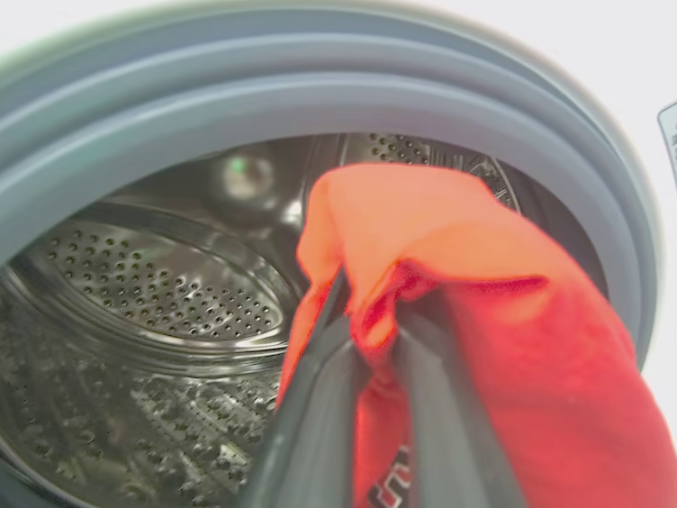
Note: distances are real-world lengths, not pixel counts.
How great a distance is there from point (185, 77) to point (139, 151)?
0.02m

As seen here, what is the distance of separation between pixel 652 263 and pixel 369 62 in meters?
0.17

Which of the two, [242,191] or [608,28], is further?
[242,191]

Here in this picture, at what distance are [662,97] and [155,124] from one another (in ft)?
0.57

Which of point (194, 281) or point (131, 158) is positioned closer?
point (131, 158)

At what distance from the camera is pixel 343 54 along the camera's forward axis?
0.12 m

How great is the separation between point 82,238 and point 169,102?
18.69 inches

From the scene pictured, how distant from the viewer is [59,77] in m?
0.11

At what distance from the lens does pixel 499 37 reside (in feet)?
0.42

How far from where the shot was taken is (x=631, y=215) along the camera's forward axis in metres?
0.17

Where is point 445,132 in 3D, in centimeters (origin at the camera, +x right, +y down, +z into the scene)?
(3.4, -3.9, 13.8)

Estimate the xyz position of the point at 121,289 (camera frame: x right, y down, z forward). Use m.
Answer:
(-0.259, 0.042, 0.565)

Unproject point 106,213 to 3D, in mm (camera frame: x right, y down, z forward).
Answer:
(-250, -44, 507)

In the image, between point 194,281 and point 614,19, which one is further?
point 194,281

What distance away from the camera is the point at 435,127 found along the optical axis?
136 millimetres

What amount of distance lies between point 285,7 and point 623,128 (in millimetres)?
129

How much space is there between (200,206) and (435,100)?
435 mm

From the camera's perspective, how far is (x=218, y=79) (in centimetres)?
11.6

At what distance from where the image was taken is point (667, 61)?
144 millimetres

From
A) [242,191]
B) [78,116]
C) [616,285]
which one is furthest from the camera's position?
[242,191]

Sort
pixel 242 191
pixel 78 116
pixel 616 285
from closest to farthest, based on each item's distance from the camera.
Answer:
pixel 78 116
pixel 616 285
pixel 242 191

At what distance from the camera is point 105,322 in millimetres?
558

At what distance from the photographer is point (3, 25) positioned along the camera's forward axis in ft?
0.34
